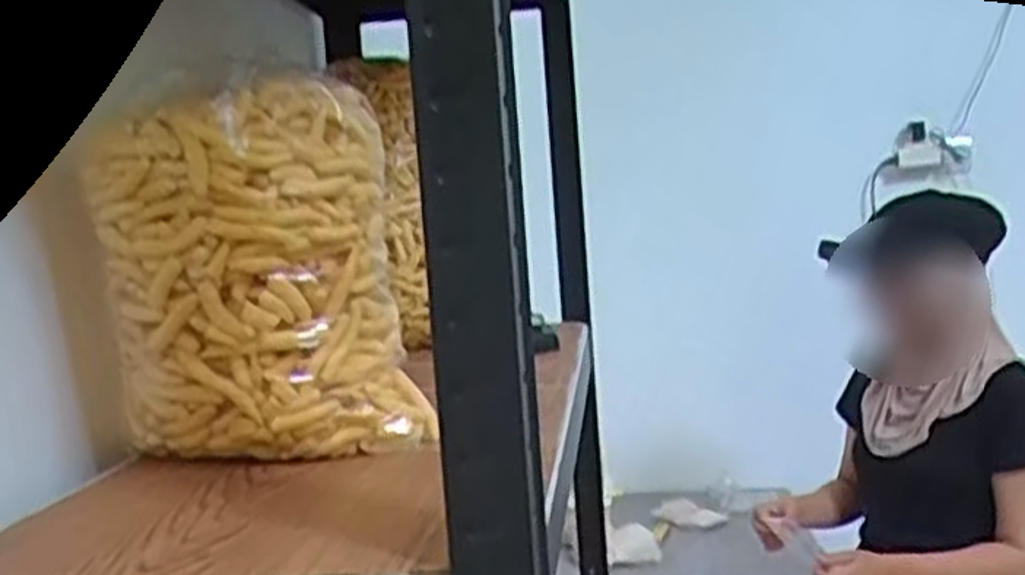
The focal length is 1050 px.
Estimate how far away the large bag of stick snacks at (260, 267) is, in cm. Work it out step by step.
Edges: (217, 90), (290, 461)
Actual size ≈ 23.8 cm
Apparent size = √((290 - 217)² + (461 - 90)²) = 378 px
Distance from the camera = focal length × actual size / apparent size = 1050 × 23.8 / 378 = 66.1 cm
